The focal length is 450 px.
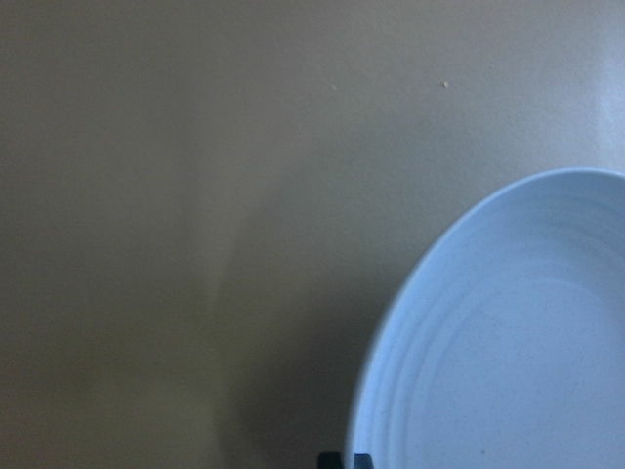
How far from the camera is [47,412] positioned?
16.9 centimetres

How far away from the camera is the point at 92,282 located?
0.581 feet

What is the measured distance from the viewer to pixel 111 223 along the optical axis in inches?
7.15

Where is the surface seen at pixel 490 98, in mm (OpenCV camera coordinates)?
(100, -78, 255)

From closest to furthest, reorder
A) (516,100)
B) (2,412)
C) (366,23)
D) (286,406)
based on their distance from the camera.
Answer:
(2,412) → (286,406) → (366,23) → (516,100)

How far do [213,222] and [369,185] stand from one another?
0.079 metres

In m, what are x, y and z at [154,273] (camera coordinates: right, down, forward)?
(-0.065, 0.015, 0.186)

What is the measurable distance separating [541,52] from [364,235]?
16.5 cm

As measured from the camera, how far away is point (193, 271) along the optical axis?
0.628 ft

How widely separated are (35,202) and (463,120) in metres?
0.208

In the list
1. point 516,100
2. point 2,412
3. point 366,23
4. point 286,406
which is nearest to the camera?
point 2,412

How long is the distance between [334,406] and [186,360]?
0.072 meters

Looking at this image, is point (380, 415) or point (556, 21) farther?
point (556, 21)

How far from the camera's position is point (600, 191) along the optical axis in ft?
0.637

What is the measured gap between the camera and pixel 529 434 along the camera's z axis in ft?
0.647

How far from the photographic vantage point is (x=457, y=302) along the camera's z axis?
0.187 m

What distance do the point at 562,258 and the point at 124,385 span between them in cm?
19.3

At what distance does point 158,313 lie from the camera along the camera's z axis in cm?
18.6

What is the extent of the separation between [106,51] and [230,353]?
135 millimetres

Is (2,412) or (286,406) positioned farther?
(286,406)

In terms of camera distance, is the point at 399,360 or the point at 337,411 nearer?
the point at 399,360

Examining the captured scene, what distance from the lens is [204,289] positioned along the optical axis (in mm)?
193

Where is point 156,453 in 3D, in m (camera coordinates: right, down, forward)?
(-0.063, 0.087, 0.181)
